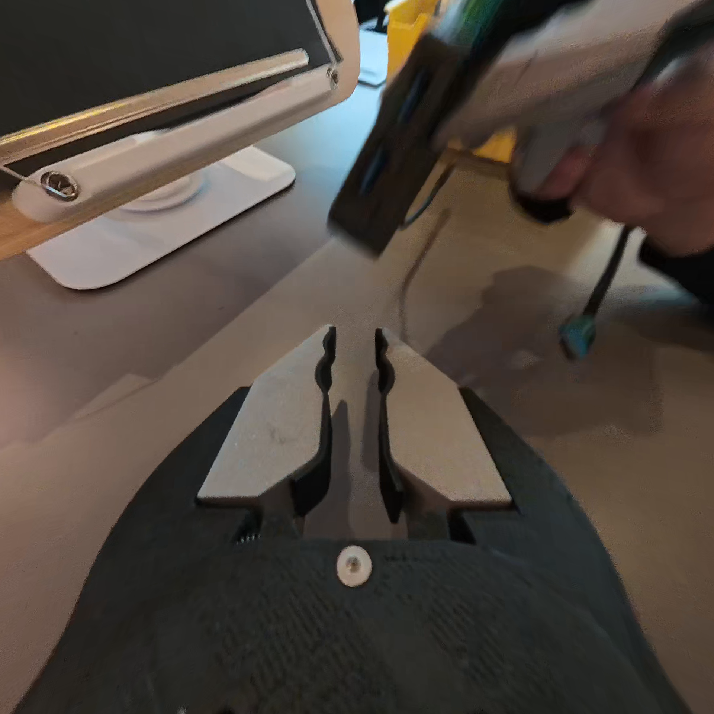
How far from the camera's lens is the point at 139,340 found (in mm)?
197

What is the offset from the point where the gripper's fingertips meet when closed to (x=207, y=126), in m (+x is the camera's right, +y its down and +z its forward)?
(-0.080, -0.110, 0.009)

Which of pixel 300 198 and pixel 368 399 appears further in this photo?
pixel 300 198

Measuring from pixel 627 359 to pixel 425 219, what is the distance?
19.7cm

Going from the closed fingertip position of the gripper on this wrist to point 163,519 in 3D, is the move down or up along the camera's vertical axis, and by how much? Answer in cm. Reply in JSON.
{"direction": "down", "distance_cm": 4.7}

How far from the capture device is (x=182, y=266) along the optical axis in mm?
234

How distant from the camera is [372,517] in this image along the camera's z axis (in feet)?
0.497

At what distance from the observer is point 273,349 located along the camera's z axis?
0.200m

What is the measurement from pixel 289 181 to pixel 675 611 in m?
0.395

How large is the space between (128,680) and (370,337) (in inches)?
7.24

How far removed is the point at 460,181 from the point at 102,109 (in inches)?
11.94

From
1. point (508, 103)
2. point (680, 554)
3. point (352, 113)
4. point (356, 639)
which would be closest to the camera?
point (356, 639)

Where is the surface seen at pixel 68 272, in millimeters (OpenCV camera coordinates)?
(-211, -62, 220)

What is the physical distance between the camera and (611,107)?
13.4cm

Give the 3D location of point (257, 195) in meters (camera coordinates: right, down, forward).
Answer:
(-0.093, -0.152, 0.282)

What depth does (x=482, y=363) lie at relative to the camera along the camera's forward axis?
203 mm

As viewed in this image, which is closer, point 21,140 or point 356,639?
point 356,639

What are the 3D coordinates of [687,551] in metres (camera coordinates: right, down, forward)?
(0.166, 0.098, 0.151)

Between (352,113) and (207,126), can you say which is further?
(352,113)

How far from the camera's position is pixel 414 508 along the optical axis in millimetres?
71

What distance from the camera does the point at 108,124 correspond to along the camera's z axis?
14.4 centimetres

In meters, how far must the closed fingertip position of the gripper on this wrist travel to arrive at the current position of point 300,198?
0.203

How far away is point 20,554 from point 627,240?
47.8cm

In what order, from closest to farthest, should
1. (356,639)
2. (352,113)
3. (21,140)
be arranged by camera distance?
(356,639) < (21,140) < (352,113)

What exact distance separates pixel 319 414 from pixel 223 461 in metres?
0.027

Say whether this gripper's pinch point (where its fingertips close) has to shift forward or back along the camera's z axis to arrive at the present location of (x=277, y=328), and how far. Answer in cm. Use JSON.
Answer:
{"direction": "forward", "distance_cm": 5.7}

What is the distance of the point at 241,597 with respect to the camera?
4.6 cm
